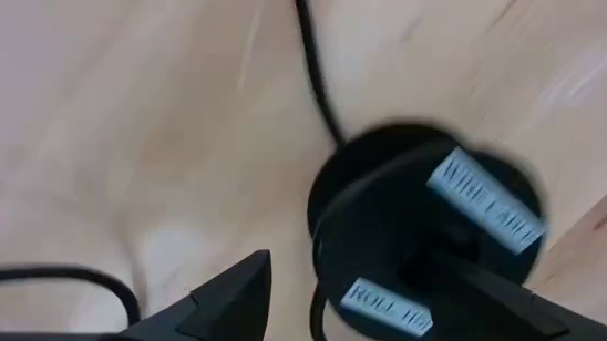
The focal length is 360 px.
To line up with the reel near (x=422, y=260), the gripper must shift right.
